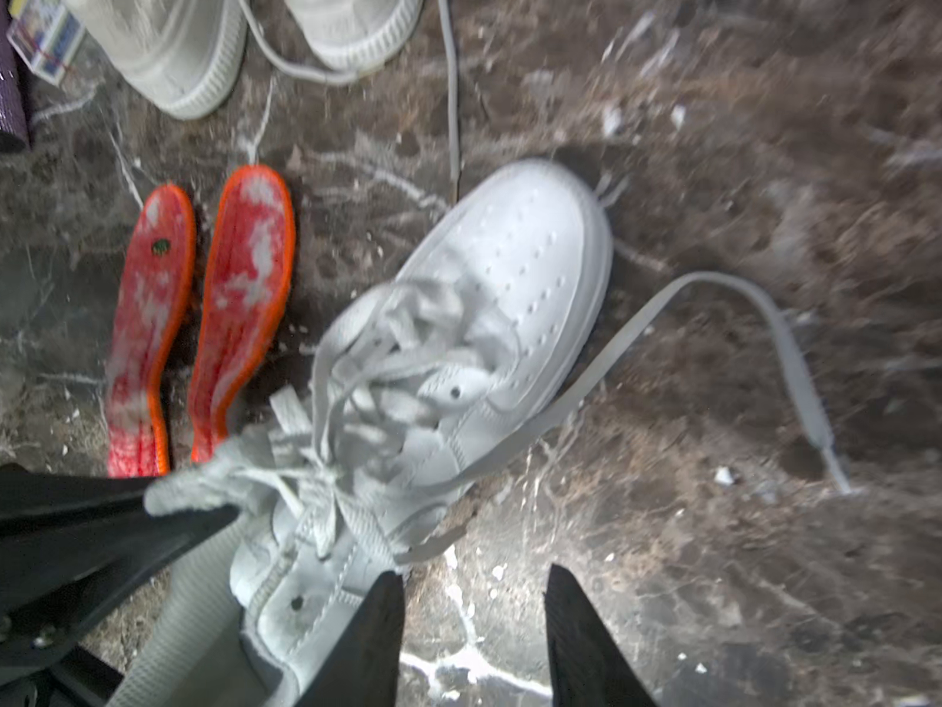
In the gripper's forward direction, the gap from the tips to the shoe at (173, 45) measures 9.6 inches.
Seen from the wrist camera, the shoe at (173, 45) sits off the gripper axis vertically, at 5.7 inches up.
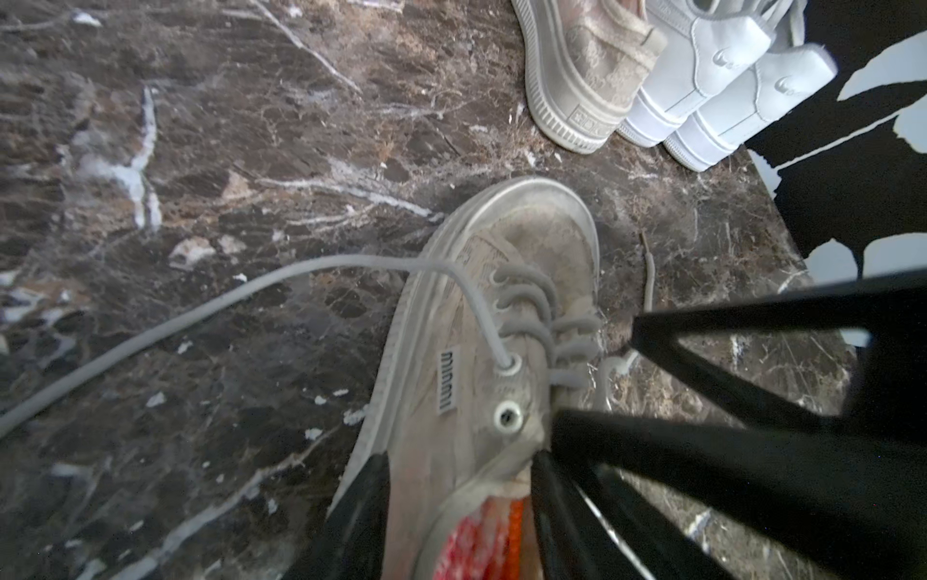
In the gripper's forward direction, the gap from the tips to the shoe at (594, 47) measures 8.3 inches.
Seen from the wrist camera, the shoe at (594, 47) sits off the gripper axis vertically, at 4.8 inches up.
